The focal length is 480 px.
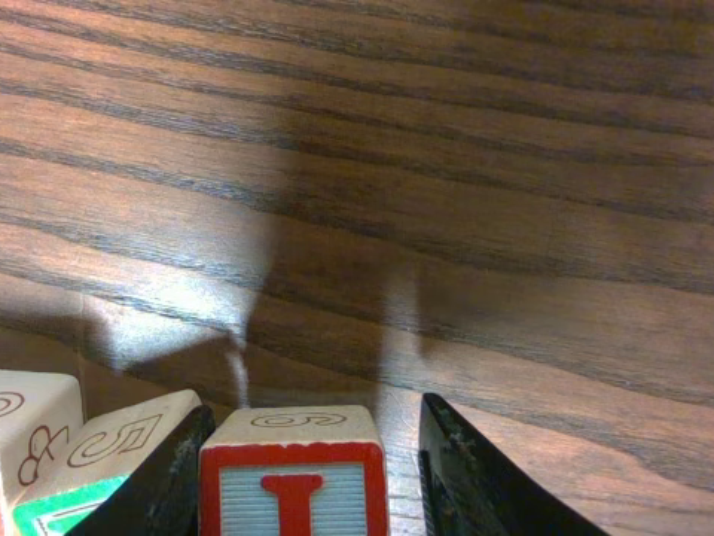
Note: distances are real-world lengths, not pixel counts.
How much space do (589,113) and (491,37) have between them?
25mm

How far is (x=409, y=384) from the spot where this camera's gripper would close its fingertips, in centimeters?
3.0

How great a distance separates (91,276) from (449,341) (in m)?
0.082

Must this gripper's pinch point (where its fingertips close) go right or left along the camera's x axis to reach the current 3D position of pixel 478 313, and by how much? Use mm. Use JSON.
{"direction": "right", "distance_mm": 37}

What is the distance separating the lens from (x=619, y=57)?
0.325 ft

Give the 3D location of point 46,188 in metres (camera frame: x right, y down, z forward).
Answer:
(-0.067, -0.017, 0.098)

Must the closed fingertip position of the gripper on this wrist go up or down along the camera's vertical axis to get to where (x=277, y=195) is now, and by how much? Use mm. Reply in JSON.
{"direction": "up", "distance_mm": 50}

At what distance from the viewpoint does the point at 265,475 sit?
0.242 feet

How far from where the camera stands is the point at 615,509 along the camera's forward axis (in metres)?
0.124

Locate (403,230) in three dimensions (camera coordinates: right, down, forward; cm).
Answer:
(1.0, -0.8, 10.5)

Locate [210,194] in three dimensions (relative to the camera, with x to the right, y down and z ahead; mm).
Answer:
(-31, -16, 101)

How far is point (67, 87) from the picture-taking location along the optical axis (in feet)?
0.307

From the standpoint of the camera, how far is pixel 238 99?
9.6cm

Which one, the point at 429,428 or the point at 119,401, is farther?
the point at 119,401

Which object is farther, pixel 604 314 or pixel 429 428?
pixel 604 314

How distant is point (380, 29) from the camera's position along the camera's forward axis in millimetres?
95

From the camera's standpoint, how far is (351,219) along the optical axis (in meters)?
0.104

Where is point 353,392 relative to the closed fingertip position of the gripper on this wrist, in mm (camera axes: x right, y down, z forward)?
(9, -5, 19)

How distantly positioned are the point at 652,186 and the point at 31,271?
13.5cm

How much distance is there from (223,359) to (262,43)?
0.069 meters

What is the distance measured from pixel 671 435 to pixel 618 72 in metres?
0.083

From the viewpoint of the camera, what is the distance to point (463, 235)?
106mm

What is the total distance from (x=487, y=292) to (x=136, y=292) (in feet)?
0.257

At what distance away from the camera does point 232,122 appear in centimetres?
9.7
